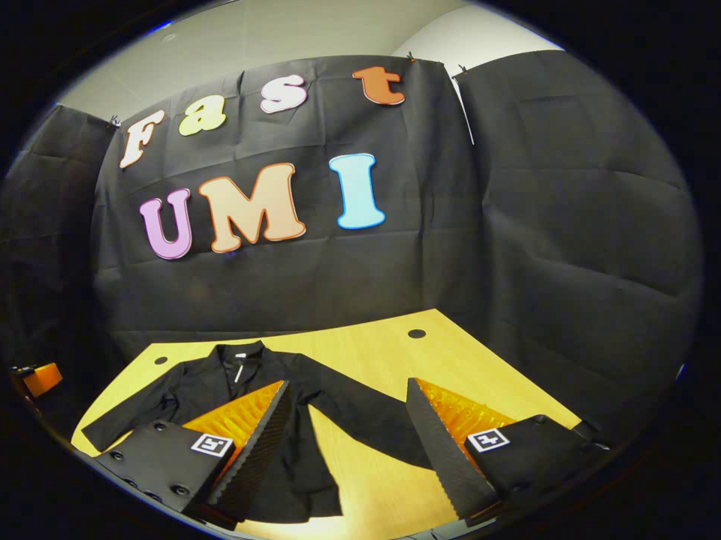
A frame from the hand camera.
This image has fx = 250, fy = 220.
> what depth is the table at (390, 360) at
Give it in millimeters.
560
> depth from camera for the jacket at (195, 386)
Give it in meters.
0.434
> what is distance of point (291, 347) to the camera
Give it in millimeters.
658
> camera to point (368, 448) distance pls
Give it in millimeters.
296
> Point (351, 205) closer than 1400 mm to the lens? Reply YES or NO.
YES
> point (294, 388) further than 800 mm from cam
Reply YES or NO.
NO
